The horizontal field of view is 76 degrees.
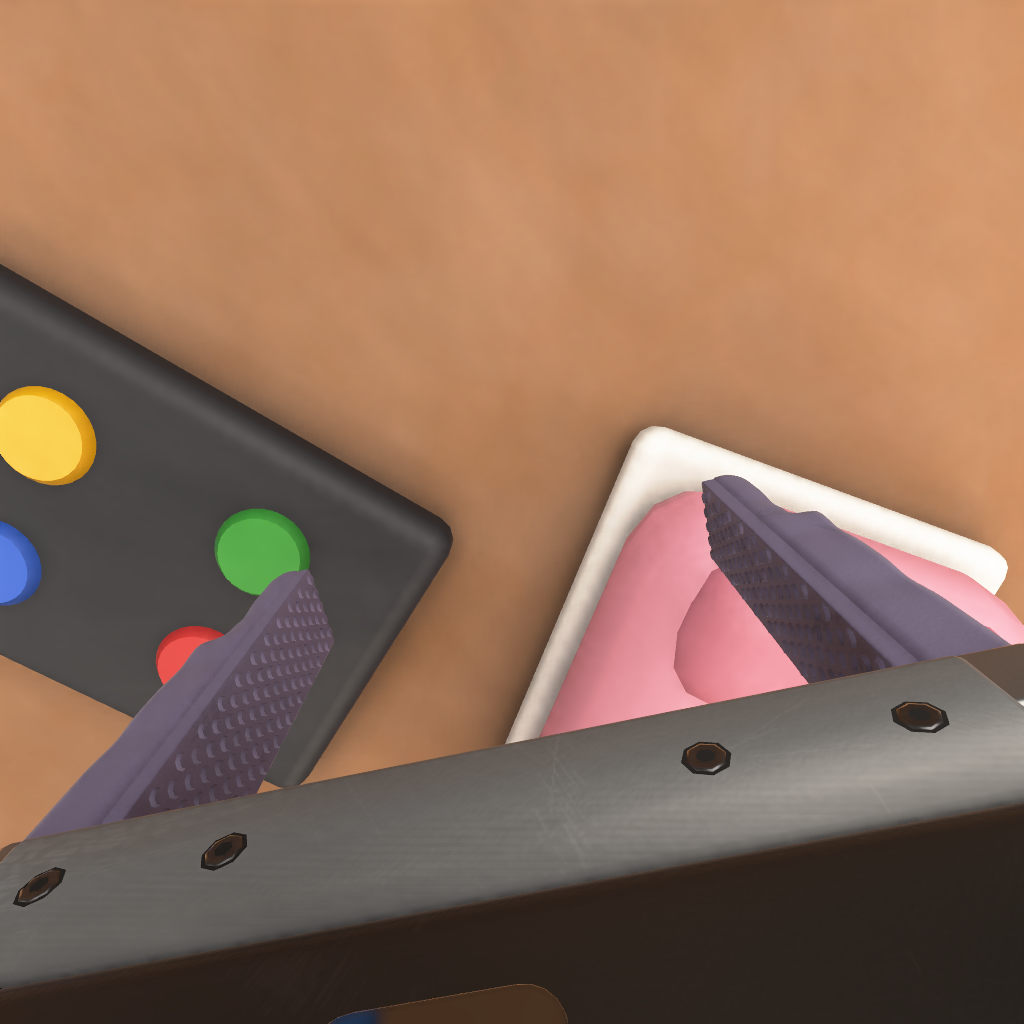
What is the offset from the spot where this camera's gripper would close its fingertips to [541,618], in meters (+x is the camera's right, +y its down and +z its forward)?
(0.014, 0.034, 0.113)

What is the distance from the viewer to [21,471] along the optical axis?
0.247 meters

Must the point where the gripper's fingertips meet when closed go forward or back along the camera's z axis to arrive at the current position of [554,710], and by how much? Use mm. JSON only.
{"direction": "forward", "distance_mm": 78}

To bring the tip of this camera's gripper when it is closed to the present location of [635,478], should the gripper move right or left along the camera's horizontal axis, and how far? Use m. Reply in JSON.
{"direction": "right", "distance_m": 0.049}

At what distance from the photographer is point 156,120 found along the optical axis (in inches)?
9.34

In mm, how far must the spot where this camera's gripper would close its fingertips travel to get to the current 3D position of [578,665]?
85

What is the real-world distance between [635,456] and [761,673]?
95 millimetres

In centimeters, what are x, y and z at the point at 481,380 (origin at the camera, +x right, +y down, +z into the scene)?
(-1.2, -5.3, 26.6)

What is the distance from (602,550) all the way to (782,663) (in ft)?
0.283

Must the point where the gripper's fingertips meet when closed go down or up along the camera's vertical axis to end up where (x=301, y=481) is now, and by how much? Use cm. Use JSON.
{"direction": "up", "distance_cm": 2.6}

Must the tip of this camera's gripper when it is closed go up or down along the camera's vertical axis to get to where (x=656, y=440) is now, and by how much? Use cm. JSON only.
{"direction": "up", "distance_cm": 4.2}

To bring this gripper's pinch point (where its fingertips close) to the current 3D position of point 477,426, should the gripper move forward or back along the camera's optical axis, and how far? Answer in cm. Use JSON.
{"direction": "forward", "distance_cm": 8.7}

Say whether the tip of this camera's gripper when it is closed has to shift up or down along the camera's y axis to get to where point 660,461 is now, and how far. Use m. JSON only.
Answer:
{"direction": "up", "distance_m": 0.034}

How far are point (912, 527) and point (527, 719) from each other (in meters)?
0.180

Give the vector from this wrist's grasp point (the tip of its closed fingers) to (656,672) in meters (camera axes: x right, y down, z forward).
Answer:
(0.049, 0.039, 0.036)

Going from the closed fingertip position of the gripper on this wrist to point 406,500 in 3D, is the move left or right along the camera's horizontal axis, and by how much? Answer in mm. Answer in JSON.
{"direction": "left", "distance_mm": 43}

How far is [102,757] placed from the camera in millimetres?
113

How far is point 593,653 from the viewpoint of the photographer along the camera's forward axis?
0.244 metres

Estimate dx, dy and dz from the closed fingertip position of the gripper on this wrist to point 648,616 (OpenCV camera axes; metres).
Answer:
(0.047, 0.021, 0.038)

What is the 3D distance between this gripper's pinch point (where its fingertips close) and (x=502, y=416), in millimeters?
101
